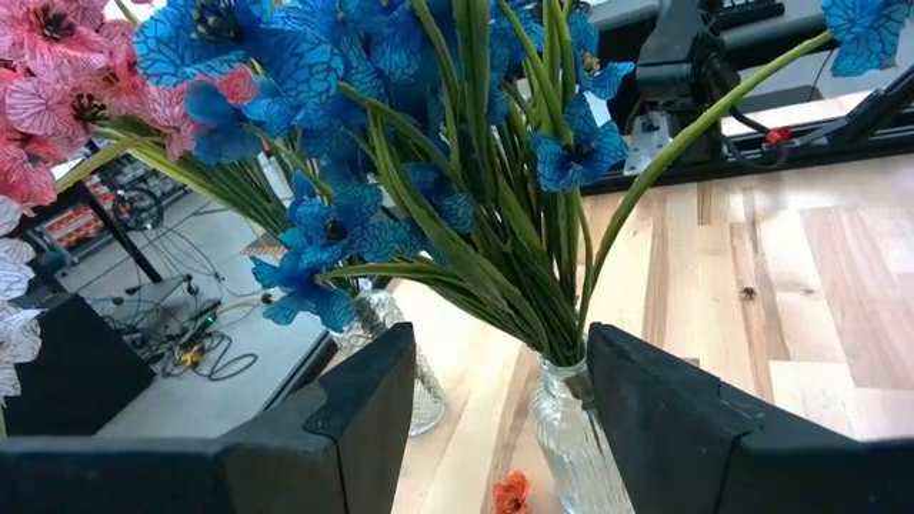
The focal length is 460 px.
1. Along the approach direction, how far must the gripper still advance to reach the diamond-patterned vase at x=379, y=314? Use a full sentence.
The forward distance from the fingertips along the tool axis to the diamond-patterned vase at x=379, y=314 is 20.9 centimetres.
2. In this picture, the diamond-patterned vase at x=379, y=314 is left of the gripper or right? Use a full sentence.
From the hand's current position, the diamond-patterned vase at x=379, y=314 is to the left.
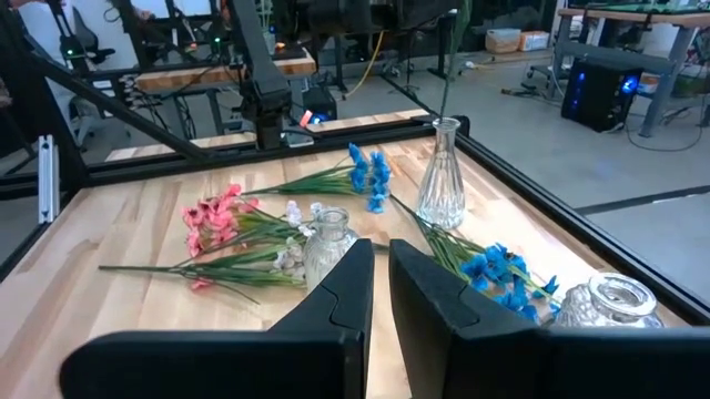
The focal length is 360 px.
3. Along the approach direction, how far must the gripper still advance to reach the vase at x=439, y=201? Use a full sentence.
The forward distance from the fingertips along the tool axis to the vase at x=439, y=201 is 31.5 centimetres.
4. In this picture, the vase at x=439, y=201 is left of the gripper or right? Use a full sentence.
From the hand's current position, the vase at x=439, y=201 is to the right.
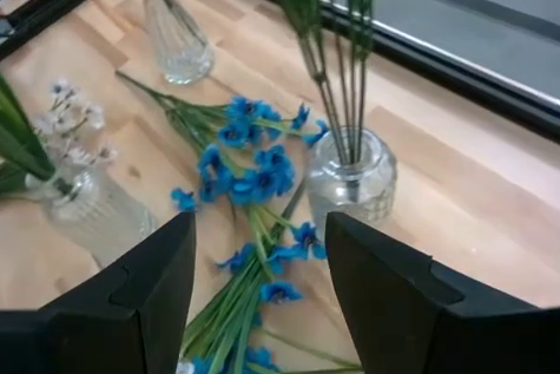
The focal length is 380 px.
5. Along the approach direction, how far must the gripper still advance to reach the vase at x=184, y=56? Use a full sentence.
The forward distance from the fingertips along the tool axis to the vase at x=184, y=56 is 37.3 centimetres.
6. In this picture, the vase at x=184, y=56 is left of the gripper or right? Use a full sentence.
From the hand's current position, the vase at x=184, y=56 is to the left.
